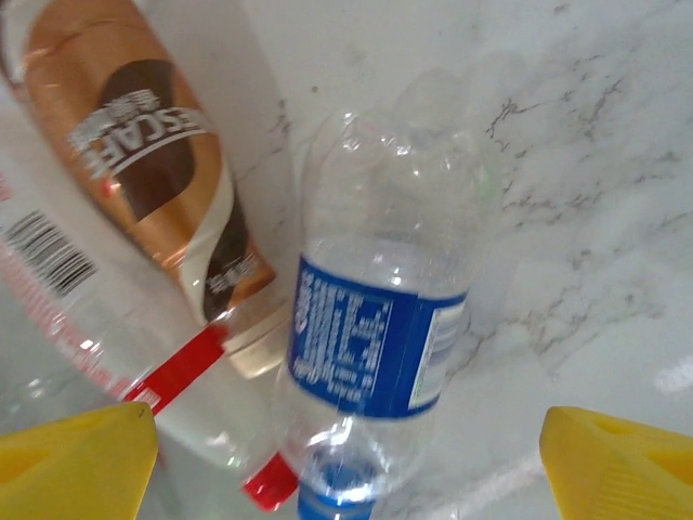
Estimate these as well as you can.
Scanning the photo from right to left, which object comes up first: the brown bottle at pixel [116, 108] or the blue label at pixel [371, 347]?
the blue label
To nest the blue label at pixel [371, 347] onto the brown bottle at pixel [116, 108], which horizontal direction must the blue label at pixel [371, 347] move as the camera sees it: left or right?
left
In OpenGL-style texture coordinates with v = 0 at the bottom of the image, which has the greater v, the brown bottle at pixel [116, 108] or the blue label at pixel [371, 347]?
the brown bottle
Reading the picture as a north-up map, is the brown bottle at pixel [116, 108] further south than the blue label at pixel [371, 347]?
no
